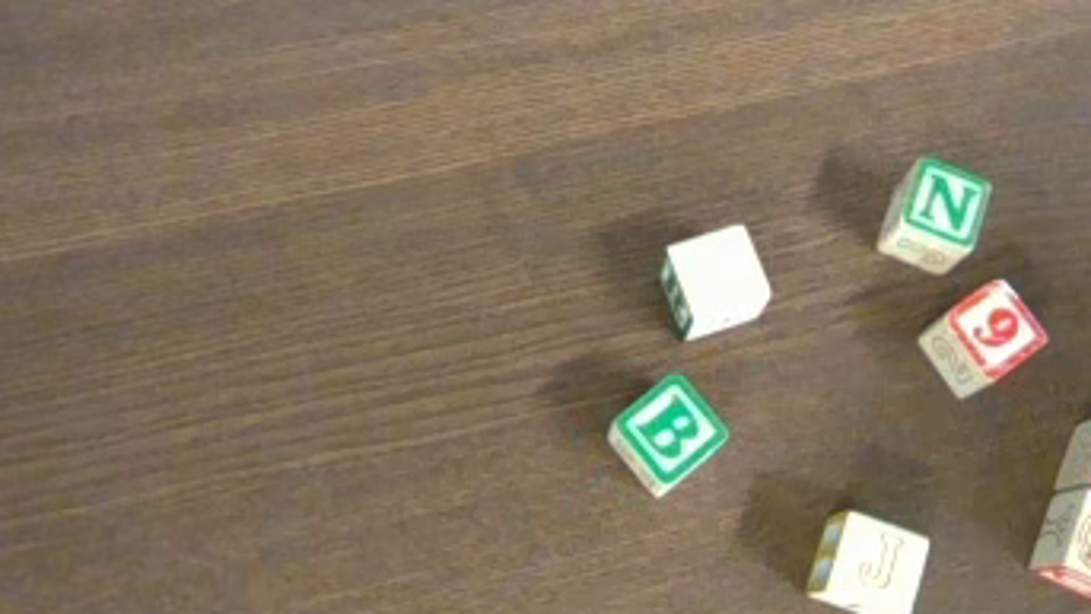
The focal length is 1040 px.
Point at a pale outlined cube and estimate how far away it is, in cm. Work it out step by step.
Pixel: (869, 555)
Edge pixels: (817, 551), (917, 582)
Size in the image = √((917 - 817)² + (582 - 551)²) = 105 px
Actual size ≈ 3.6 cm
Distance = focal length · actual size / size in the image = 1040 · 3.6 / 105 = 35.7 cm
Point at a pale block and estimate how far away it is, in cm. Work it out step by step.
Pixel: (714, 278)
Edge pixels: (699, 235), (729, 326)
Size in the image = √((729 - 699)² + (326 - 235)²) = 96 px
Actual size ≈ 3.5 cm
Distance = focal length · actual size / size in the image = 1040 · 3.5 / 96 = 37.9 cm
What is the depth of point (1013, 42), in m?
0.46
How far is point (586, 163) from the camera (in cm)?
41.8
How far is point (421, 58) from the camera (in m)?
0.42
